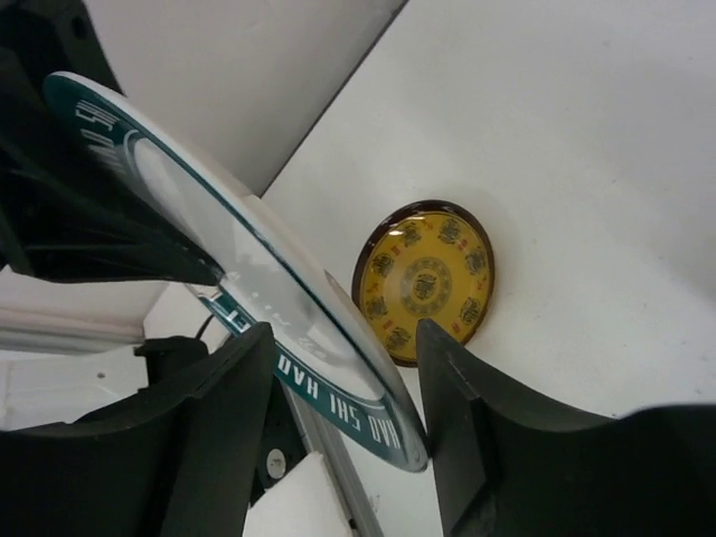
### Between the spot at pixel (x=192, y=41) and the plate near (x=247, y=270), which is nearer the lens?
the plate near (x=247, y=270)

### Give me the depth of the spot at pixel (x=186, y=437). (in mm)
about 75 mm

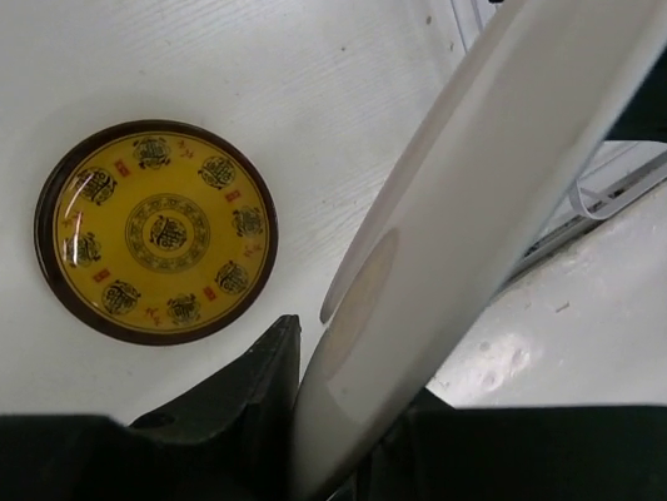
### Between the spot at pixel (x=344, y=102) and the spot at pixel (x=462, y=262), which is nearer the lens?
the spot at pixel (x=462, y=262)

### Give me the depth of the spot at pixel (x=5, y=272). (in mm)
about 306 mm

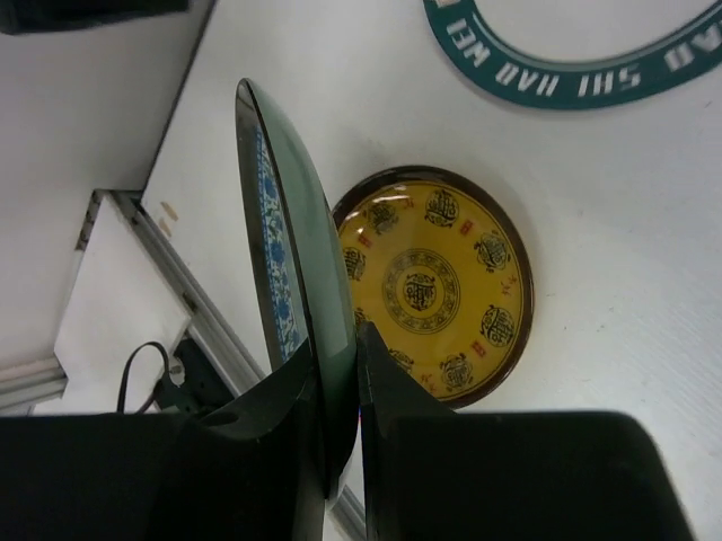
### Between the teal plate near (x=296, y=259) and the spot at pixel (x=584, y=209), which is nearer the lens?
the teal plate near (x=296, y=259)

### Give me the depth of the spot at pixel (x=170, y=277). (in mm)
about 446 mm

